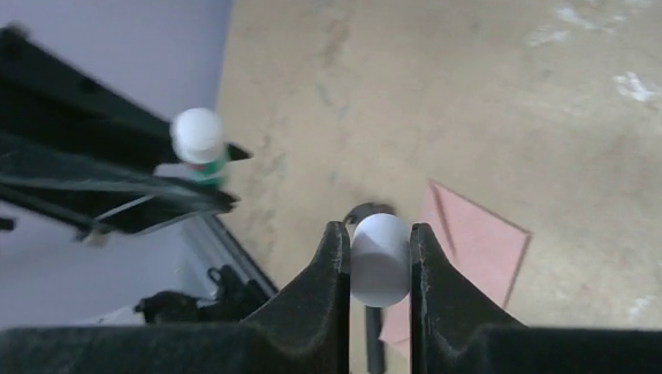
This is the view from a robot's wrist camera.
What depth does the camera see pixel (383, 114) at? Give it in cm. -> Approximately 48.1 cm
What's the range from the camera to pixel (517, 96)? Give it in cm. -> Approximately 35.7 cm
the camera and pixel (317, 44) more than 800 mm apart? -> No
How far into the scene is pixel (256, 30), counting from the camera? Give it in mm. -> Approximately 702 mm
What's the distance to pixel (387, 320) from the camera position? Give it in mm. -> Approximately 84 mm
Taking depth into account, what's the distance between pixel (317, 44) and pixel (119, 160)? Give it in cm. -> Approximately 35.3 cm
